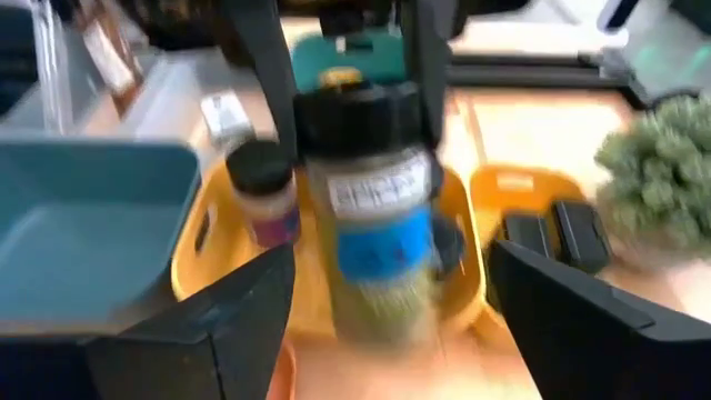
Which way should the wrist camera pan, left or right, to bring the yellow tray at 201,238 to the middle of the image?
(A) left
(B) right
(A) left

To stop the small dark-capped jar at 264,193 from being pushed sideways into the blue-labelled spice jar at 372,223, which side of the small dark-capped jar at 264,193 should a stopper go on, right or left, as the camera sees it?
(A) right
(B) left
(A) right

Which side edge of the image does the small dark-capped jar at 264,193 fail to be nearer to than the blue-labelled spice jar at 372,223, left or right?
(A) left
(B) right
(B) right

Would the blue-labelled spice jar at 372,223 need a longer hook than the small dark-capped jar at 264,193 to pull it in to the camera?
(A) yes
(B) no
(B) no

